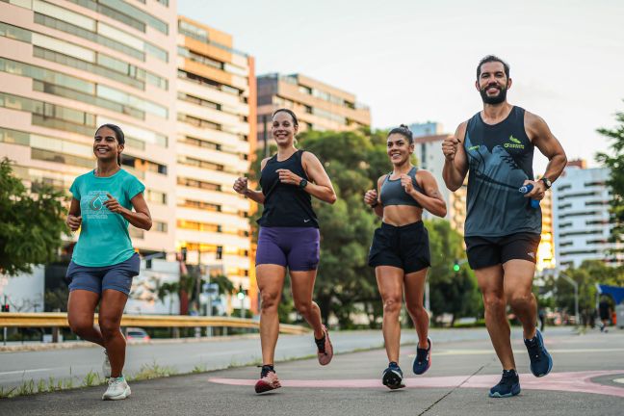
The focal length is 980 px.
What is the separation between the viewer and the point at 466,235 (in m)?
6.75

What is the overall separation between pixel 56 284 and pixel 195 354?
4495 centimetres

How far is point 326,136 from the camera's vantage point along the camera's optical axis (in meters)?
63.9

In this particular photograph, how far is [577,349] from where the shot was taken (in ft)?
55.9

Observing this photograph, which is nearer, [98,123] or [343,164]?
[343,164]

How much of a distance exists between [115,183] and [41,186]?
3325cm

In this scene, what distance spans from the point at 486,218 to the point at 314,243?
5.82 feet

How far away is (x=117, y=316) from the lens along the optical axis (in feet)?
23.1

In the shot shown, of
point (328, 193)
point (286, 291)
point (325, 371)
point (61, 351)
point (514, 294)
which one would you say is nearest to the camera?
point (514, 294)

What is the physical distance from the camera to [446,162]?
6.74 metres

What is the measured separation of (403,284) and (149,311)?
57612 millimetres

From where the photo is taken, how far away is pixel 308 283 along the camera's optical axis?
316 inches

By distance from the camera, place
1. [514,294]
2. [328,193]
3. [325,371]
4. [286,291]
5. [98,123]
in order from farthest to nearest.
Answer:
[98,123] → [286,291] → [325,371] → [328,193] → [514,294]

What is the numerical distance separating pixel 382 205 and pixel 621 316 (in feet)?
143

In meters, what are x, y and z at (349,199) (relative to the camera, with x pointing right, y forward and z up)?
(2.31, 61.00, 0.51)

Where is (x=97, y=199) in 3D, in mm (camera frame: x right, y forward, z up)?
(-1584, 7223, 60)

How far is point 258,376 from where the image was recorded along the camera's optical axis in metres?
10.1

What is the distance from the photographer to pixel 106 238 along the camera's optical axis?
7.12m

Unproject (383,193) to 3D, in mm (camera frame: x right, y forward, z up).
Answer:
(618, 8414, 129)

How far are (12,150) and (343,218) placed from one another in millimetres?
25648

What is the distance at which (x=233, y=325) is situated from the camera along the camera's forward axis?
35.8m

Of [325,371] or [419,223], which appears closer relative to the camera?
[419,223]

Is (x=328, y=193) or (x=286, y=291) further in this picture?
(x=286, y=291)
